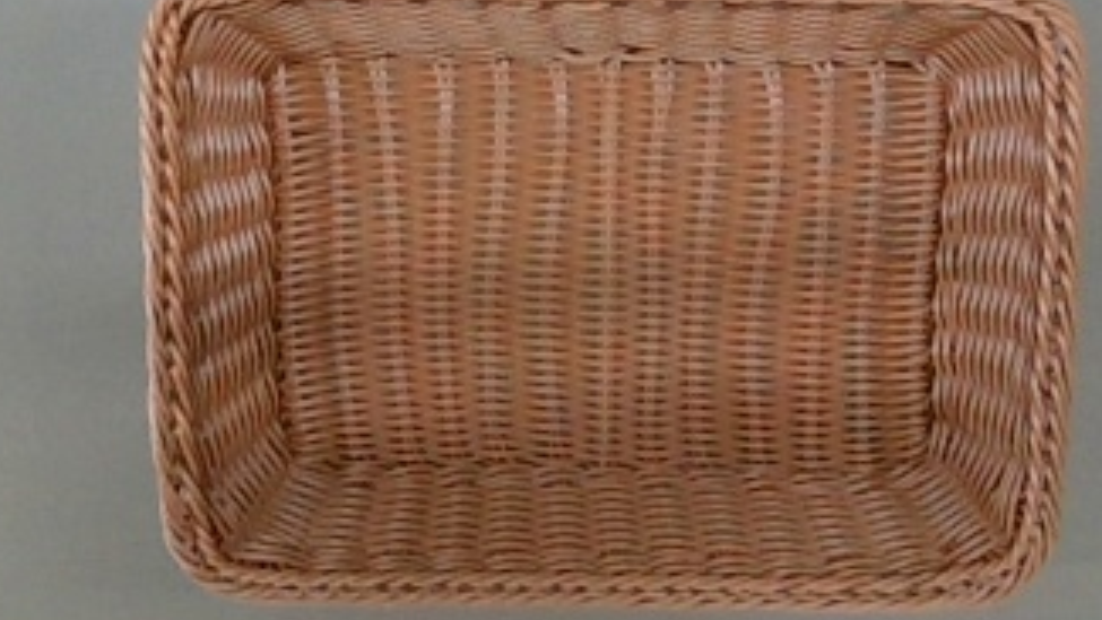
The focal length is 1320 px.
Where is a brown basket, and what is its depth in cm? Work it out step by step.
Pixel: (581, 279)
Edge pixels: (151, 276), (1073, 288)
Span in the image = sqrt((1073 - 151)^2 + (288 - 276)^2) = 922 px
True span: about 34.2 cm
Depth = focal length * true span / span in the image = 1320 * 34.2 / 922 = 49.0 cm
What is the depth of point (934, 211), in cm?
54.3
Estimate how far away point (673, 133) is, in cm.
53.5
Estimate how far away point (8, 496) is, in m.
0.559
